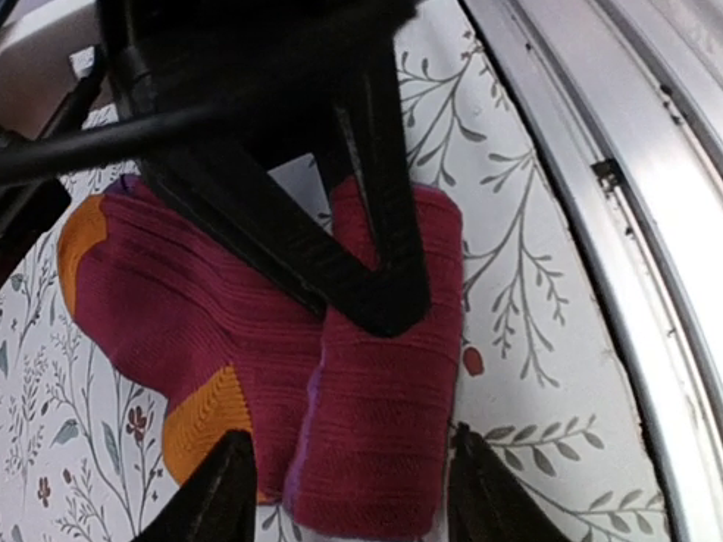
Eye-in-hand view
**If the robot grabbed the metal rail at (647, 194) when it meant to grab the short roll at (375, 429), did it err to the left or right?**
right

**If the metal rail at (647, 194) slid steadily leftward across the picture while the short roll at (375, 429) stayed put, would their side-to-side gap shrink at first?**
yes

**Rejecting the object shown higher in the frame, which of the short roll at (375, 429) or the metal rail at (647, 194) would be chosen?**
the short roll

